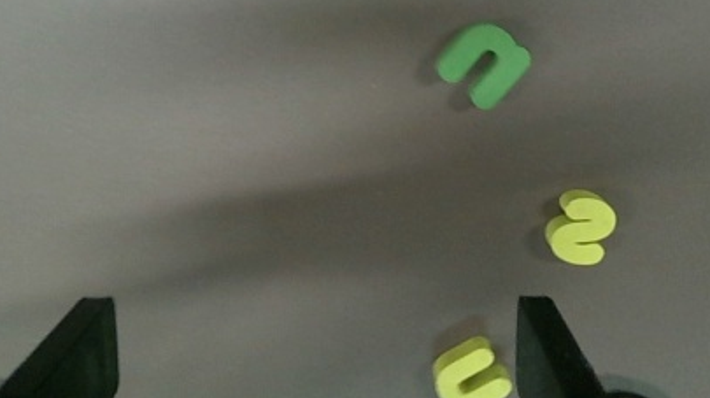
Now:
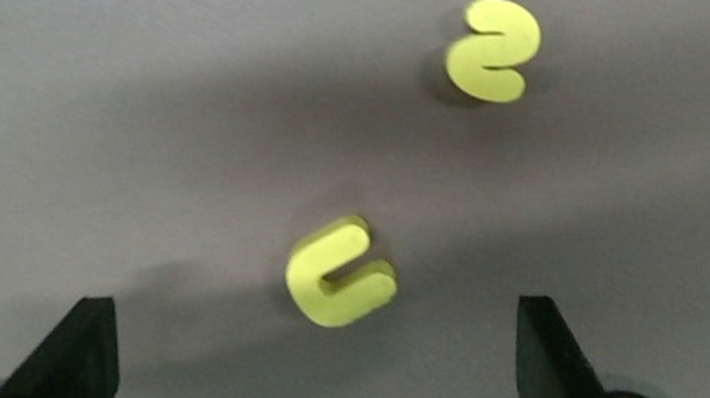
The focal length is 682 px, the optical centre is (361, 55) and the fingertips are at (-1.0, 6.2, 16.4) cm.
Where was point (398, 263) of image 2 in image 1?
[510, 367]
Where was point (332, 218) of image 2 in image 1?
[464, 338]
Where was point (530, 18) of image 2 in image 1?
[609, 209]
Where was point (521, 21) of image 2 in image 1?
[603, 212]
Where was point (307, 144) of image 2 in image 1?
[447, 291]
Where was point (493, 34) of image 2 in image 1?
[583, 221]
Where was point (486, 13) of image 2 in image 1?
[579, 206]
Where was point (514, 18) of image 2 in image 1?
[598, 210]
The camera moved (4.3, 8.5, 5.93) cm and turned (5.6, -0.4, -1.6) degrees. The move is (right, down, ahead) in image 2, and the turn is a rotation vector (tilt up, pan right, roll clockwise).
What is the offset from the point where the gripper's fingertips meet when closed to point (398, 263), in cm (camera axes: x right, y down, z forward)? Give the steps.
Match in image 1: (510, 367)
Lens distortion: small
With the camera's turn undone = (510, 367) rotated by (-5.6, 0.4, 1.6) degrees = (513, 457)
Disparity in y = 457 - 263 = 194 px
Pixels from centre = 457 - 55 = 402 px
Depth = (focal length * move down - pixels from centre * move ahead) / disparity = (682 * 8.5 - 402 * 5.93) / 194 = (5797 - 2383.86) / 194 = 3413.14 / 194 = 17.6 cm
Right of the camera = (x - centre x) * depth / focal length = (398 - 361) * 17.6 / 682 = 1.0 cm
Down from the camera = (y - centre y) * depth / focal length = (263 - 55) * 17.6 / 682 = 5.4 cm
From the fingertips = (right, down, depth) - fingertips = (1.0, 5.4, 17.6) - (-1.0, 6.2, 16.4) = (2.0, -0.8, 1.2) cm
Between the fingers? maybe
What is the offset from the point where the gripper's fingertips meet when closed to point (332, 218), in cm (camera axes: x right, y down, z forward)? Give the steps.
Match in image 1: (464, 338)
Lens distortion: small
With the camera's turn undone = (464, 338) rotated by (-5.6, 0.4, 1.6) degrees = (465, 423)
Disparity in y = 423 - 218 = 205 px
Pixels from centre = 423 - 55 = 368 px
Depth = (focal length * move down - pixels from centre * move ahead) / disparity = (682 * 8.5 - 368 * 5.93) / 205 = (5797 - 2182.24) / 205 = 3614.76 / 205 = 17.6 cm
Right of the camera = (x - centre x) * depth / focal length = (332 - 361) * 17.6 / 682 = -0.7 cm
Down from the camera = (y - centre y) * depth / focal length = (218 - 55) * 17.6 / 682 = 4.2 cm
From the fingertips = (right, down, depth) - fingertips = (-0.7, 4.2, 17.6) - (-1.0, 6.2, 16.4) = (0.3, -2.0, 1.2) cm
Between the fingers? no
